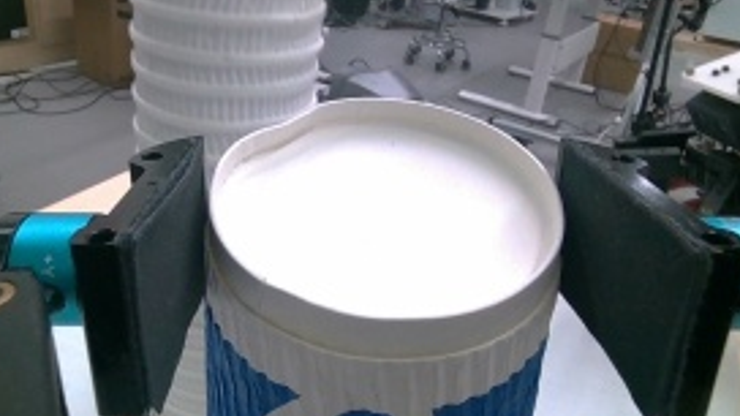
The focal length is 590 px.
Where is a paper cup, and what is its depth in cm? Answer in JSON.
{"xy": [387, 210], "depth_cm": 9.8}
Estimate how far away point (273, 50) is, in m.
0.22
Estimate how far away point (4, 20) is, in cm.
254.2
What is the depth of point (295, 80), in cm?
22.9
